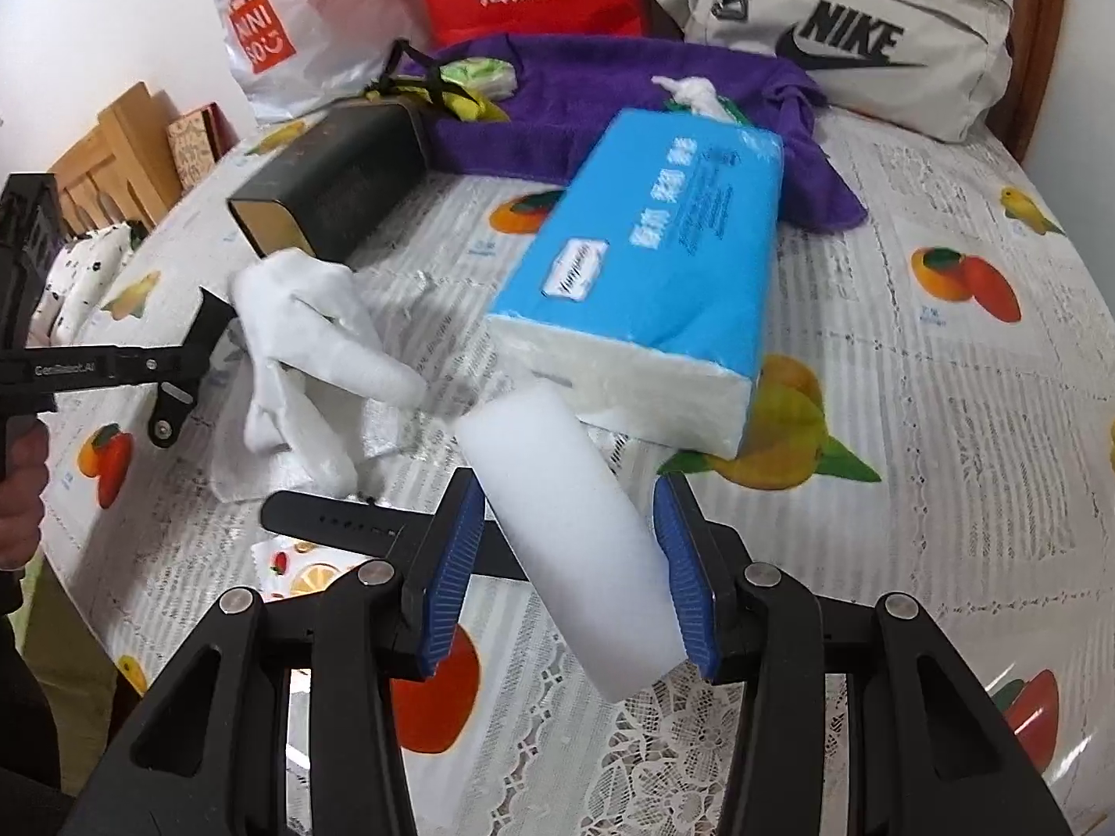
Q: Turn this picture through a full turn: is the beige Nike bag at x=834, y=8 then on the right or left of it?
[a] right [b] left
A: a
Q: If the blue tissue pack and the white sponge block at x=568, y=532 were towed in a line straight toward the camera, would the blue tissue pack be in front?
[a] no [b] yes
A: a
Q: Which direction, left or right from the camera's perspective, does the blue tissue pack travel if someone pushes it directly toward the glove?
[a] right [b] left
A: b
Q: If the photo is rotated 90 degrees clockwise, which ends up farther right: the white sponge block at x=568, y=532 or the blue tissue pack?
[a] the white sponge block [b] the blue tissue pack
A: b
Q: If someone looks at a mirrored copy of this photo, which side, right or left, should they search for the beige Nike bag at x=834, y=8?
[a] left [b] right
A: a
